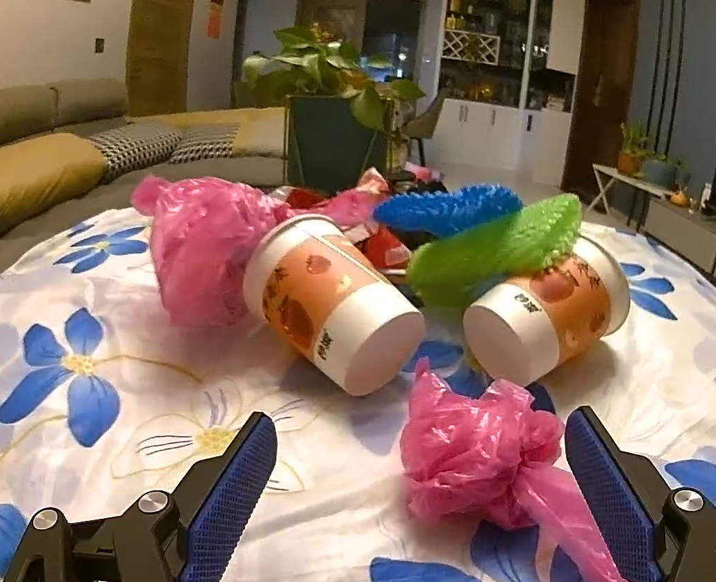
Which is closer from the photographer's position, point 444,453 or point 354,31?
point 444,453

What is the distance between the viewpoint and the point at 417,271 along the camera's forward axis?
0.287 meters

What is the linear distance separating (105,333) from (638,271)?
15.91 inches

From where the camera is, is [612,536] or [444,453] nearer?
[612,536]

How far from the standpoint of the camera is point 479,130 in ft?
14.988

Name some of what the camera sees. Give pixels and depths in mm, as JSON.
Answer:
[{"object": "crumpled pink plastic bag", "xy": [481, 467], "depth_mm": 128}]

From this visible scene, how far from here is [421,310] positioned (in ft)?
0.933

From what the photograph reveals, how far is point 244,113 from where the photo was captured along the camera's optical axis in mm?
2178

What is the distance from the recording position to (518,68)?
13.920ft

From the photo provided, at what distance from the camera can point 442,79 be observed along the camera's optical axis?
4483 mm

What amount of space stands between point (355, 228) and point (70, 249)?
0.924 ft

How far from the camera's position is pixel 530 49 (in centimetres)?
402.2

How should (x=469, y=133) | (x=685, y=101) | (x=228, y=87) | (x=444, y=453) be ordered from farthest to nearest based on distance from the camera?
(x=469, y=133)
(x=228, y=87)
(x=685, y=101)
(x=444, y=453)

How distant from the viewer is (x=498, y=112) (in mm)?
4427

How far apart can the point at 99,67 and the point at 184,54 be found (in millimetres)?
1201

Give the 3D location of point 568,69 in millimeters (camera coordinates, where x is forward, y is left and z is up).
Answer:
(3651, -2133, 2410)

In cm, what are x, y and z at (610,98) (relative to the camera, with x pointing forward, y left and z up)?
(309.5, -223.4, 182.3)

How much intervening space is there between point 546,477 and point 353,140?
58.1 cm
